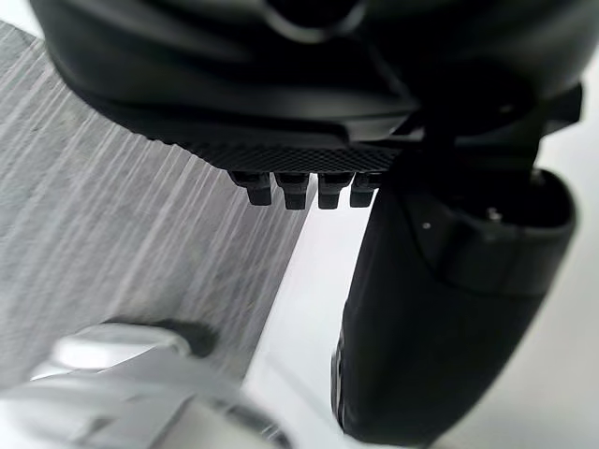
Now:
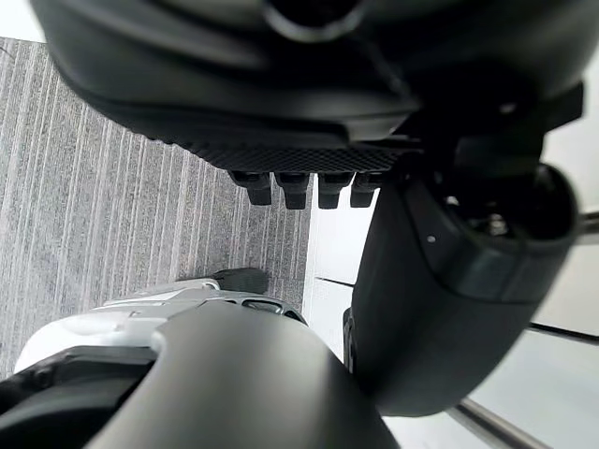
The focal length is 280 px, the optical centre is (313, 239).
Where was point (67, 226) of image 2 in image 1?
[16, 228]
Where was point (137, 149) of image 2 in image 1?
[126, 172]
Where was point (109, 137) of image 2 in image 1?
[101, 153]
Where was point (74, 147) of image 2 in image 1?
[59, 154]
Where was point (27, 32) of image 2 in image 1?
hidden
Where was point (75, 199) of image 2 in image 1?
[35, 203]
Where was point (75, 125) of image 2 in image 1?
[70, 134]
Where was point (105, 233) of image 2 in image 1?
[54, 246]
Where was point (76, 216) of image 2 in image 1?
[29, 221]
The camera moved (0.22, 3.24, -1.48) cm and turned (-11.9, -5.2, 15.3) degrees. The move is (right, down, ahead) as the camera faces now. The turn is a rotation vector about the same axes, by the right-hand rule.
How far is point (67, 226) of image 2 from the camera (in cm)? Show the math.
Match in image 1: (16, 228)
Lens distortion: small
With the camera's turn undone = (16, 228) rotated by (11.9, 5.2, -15.3) degrees = (64, 243)
Shift in y = 243 − 226 = 17 px
Pixels from centre = 243 − 239 = 4 px
Depth = (focal length × move down − pixels from centre × move ahead) / shift = (280 × 3.24 − 4 × (-1.48)) / 17 = (907.2 − (-5.92)) / 17 = 913.12 / 17 = 53.7 cm
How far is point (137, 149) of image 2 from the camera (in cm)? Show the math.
Match in image 1: (126, 172)
Lens distortion: small
With the camera's turn undone = (126, 172) rotated by (11.9, 5.2, -15.3) degrees = (134, 163)
Shift in y = 163 − 149 = 14 px
Pixels from centre = 163 − 239 = -76 px
Depth = (focal length × move down − pixels from centre × move ahead) / shift = (280 × 3.24 − (-76) × (-1.48)) / 14 = (907.2 − 112.48) / 14 = 794.72 / 14 = 56.8 cm
